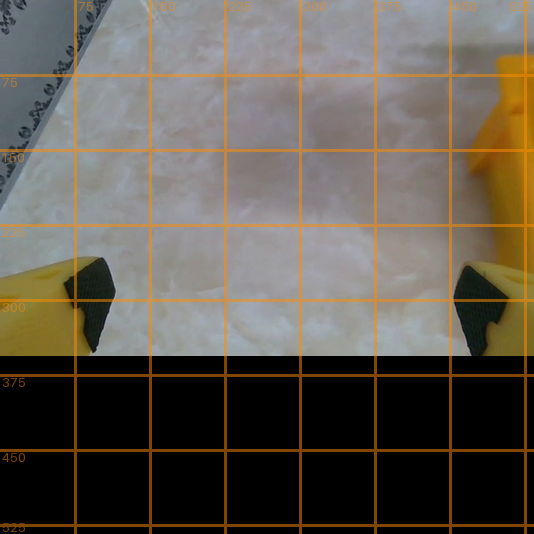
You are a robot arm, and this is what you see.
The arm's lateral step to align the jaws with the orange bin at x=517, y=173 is 11.2 cm right.
